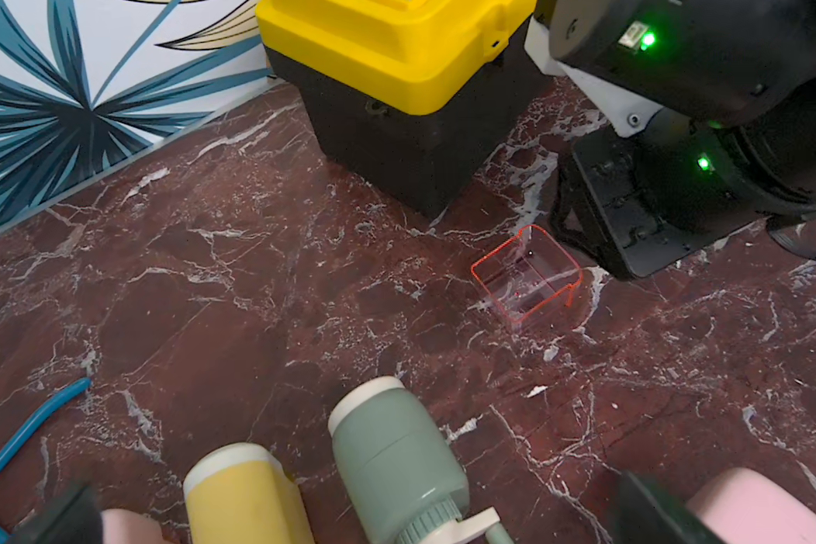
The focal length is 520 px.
Is the pink block at (744,507) rightward of where the gripper currently is? Yes or no? -> yes
i need the depth for the pink block at (744,507) -> 0.227 meters
Tell me the up/down offset of the pink block at (744,507) relative to the end effector's line of sight in the wrist image. -> down: 0.126 meters
